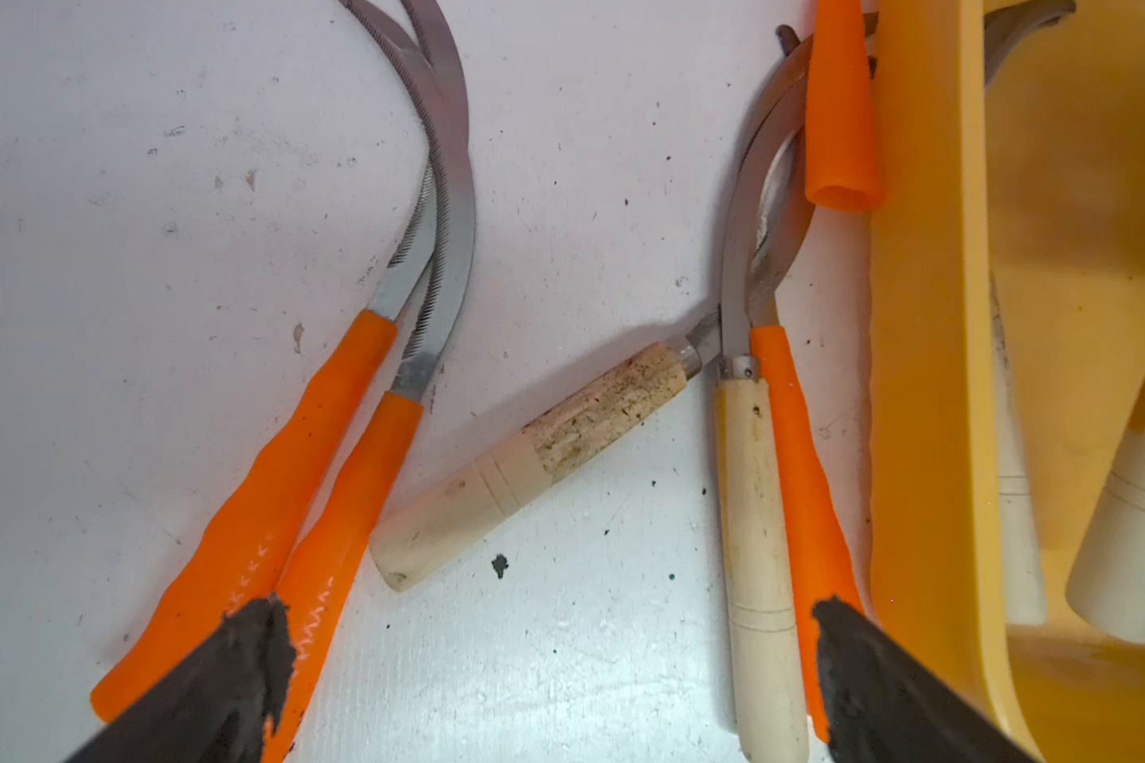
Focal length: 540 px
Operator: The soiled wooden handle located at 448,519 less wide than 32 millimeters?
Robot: Yes
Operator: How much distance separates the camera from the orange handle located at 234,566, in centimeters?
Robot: 17.9 centimeters
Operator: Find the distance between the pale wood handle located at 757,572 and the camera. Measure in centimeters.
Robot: 19.3 centimeters
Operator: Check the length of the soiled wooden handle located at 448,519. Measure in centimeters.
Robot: 12.7 centimeters
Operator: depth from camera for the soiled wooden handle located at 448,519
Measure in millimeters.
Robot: 183 millimeters
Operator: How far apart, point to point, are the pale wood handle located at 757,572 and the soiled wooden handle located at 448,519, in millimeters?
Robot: 112 millimeters
